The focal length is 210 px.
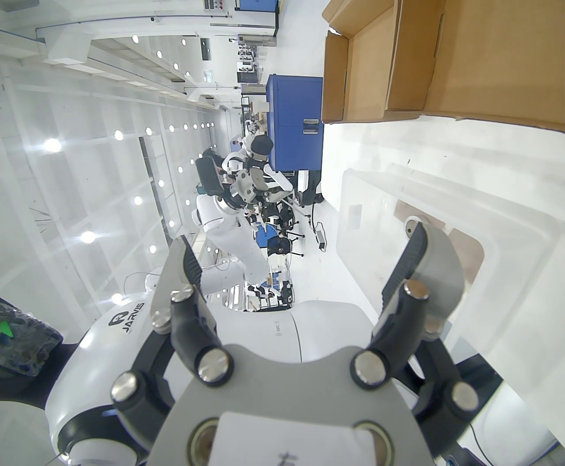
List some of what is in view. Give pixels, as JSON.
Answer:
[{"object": "ring", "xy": [412, 222]}]

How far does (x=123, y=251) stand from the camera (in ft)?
14.226

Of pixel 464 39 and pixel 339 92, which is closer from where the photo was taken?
pixel 464 39

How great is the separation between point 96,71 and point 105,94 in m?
0.539

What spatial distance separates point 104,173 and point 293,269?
4.382 meters

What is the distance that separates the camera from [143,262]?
4920 millimetres

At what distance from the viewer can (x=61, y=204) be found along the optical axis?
311.5cm

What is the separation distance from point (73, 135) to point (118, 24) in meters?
2.099

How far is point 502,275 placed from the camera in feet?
0.785

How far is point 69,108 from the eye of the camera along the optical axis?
3.282 metres

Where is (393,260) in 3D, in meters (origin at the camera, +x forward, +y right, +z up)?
(0.429, 0.214, -0.079)

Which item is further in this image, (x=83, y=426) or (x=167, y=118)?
(x=167, y=118)

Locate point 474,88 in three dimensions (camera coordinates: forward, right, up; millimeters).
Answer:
(250, 228, 164)

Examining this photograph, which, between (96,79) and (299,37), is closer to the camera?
(299,37)

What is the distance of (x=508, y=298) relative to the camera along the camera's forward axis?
0.761 feet

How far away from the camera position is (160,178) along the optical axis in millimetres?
5752

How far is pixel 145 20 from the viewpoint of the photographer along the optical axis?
3463 millimetres

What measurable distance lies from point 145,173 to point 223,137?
3014 millimetres
